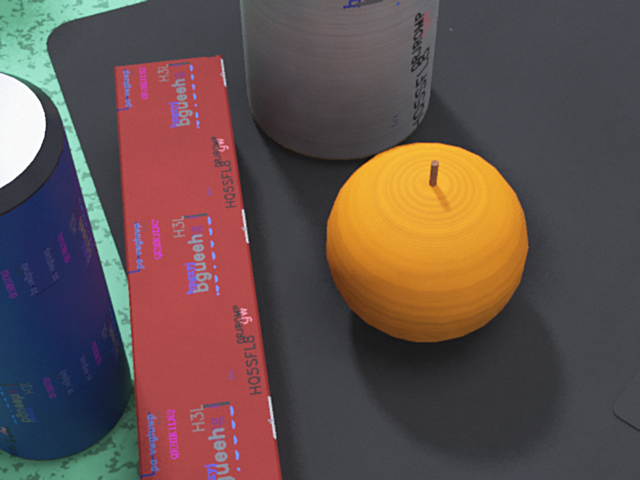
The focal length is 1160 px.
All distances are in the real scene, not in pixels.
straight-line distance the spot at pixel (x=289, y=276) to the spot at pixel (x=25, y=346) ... 0.124 m.
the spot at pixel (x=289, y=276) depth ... 0.426 m.
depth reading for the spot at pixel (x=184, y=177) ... 0.398 m.
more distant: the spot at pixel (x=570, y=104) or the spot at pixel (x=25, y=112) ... The spot at pixel (x=570, y=104).
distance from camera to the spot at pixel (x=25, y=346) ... 0.325 m.
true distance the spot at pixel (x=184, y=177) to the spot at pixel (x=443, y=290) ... 0.098 m.
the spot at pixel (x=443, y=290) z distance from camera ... 0.365 m.
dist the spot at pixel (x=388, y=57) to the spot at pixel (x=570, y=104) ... 0.100 m.
